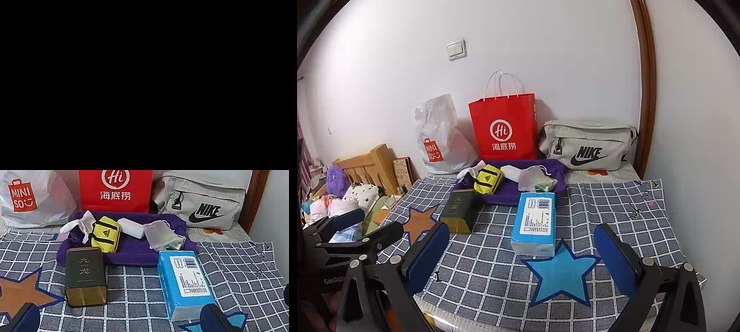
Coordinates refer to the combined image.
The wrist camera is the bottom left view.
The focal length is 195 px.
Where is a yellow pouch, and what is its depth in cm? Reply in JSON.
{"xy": [105, 237], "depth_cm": 50.0}
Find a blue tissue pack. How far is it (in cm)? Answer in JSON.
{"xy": [185, 283], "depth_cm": 36.8}
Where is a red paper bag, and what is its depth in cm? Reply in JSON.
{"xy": [115, 176], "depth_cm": 56.3}
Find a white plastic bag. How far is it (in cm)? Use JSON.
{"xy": [27, 182], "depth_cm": 46.9}
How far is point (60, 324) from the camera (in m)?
0.341
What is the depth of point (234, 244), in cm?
58.7
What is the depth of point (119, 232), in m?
0.593
